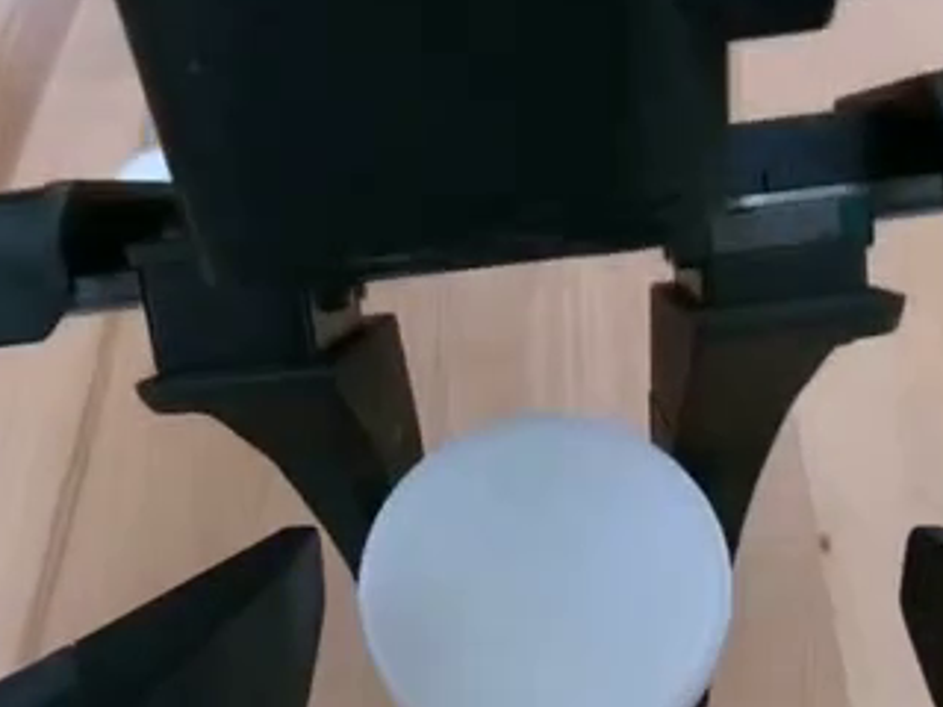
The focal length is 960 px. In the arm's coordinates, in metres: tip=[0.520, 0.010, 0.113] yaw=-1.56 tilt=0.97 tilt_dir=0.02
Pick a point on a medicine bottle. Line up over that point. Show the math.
Medicine bottle: pixel (546, 596)
Going straight down, the gripper lands at: (608, 577)
Offset right in the picture ≈ -0.007 m
Offset up in the picture ≈ -0.002 m
Picture right, in the arm's axes = (cos(yaw), sin(yaw)) = (cos(-1.56), sin(-1.56)) = (0.011, -1.000)
Picture up, in the arm's axes = (-sin(yaw), cos(yaw)) = (1.000, 0.011)
Move = offset right × picture right + offset up × picture up = -0.007 × (0.011, -1.000) + (-0.002) × (1.000, 0.011) = (-0.002, 0.007) m
Goal = tip + move = (0.520, 0.010) + (-0.002, 0.007) = (0.518, 0.017) m
Length of the move = √((-0.002)² + 0.007²) = 0.007 m
Lined up already (within 0.02 m)? 0.007 < 0.02, so yes
